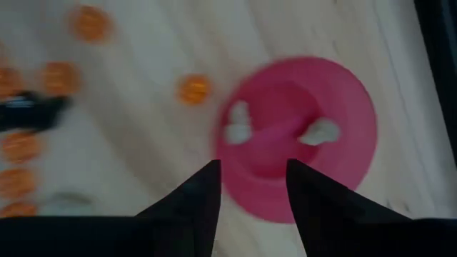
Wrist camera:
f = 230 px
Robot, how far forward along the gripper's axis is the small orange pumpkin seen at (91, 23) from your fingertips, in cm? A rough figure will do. 8
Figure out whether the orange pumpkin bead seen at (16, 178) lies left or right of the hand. left
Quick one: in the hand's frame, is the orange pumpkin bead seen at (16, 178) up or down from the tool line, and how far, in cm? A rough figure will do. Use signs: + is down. 4
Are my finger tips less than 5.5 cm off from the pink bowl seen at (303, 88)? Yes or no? no
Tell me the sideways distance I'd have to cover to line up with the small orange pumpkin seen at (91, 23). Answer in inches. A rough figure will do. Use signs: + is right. -4
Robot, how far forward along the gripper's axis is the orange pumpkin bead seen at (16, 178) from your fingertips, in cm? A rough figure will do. 5
